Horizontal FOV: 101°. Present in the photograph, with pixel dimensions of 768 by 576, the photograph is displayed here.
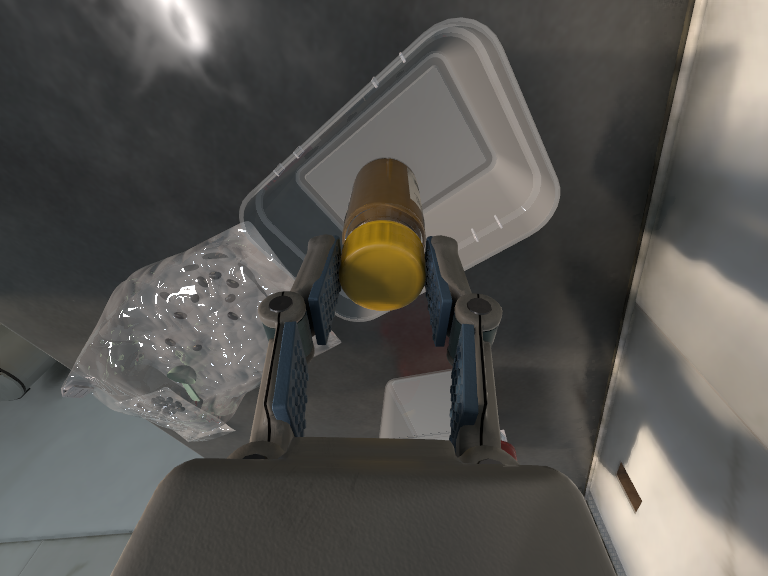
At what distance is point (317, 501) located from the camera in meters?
0.05

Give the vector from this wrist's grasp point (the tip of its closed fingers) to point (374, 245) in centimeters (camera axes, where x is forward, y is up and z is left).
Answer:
(-1.2, 1.2, 0.3)

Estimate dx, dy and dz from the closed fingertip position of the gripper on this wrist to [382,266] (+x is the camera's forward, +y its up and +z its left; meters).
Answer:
(-0.005, 0.004, 0.000)

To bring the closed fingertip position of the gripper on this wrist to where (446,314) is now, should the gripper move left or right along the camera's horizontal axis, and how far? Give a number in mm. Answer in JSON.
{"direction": "right", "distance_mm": 22}

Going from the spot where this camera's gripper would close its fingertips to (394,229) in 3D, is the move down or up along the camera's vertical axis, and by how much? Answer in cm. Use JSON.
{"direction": "up", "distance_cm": 1.9}

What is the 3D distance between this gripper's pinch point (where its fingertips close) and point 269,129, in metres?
0.13

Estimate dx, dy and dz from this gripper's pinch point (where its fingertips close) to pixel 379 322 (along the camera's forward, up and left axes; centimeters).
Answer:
(16.7, -3.8, 0.4)

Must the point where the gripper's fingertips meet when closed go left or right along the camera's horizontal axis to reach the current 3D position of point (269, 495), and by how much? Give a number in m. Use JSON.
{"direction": "left", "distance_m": 0.017}

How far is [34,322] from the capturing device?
31.4 centimetres

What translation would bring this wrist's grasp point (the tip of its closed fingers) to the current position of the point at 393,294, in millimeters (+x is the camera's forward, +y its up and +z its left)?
(4, -8, -5)

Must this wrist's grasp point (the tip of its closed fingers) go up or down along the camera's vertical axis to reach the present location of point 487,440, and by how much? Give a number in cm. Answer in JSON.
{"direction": "down", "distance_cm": 4.2}

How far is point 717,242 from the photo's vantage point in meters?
0.18

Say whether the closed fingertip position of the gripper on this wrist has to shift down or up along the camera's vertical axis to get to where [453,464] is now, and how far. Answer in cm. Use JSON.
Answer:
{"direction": "down", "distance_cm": 3.6}

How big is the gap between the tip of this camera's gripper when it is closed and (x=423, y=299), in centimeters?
15.3

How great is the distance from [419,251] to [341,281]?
36 millimetres

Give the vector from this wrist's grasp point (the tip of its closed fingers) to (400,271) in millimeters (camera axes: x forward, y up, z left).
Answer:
(-4, 2, -8)

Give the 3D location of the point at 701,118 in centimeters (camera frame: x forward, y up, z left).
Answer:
(16.9, 9.1, -17.1)

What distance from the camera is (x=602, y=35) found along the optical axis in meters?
0.17

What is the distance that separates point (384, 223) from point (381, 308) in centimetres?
3.9

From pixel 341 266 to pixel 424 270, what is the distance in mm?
35
